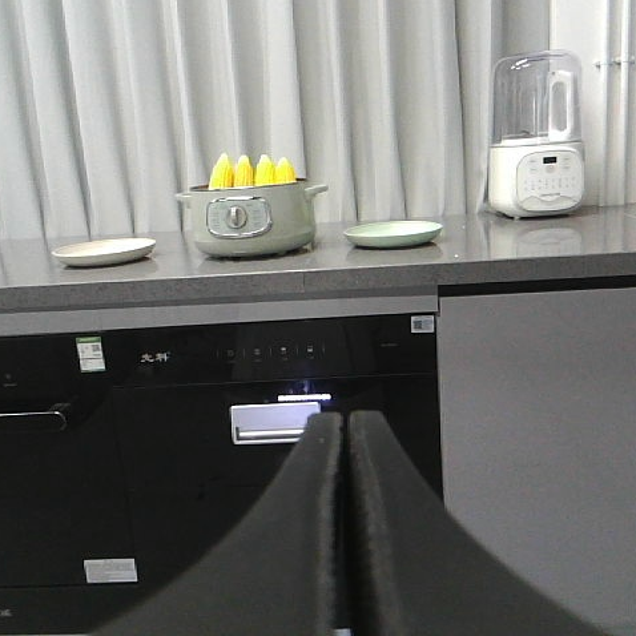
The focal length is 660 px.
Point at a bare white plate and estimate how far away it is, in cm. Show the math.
Position in the image: (407, 237)
Edge pixels: (346, 237), (441, 230)
Apparent size = sqrt((441 - 346)**2 + (237 - 230)**2) = 95 px
Real size ~ 17.8 cm
Depth = focal length * real size / apparent size = 660 * 17.8 / 95 = 123.7 cm
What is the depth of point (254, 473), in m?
1.210
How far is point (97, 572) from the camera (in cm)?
127.6
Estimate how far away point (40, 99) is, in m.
1.671
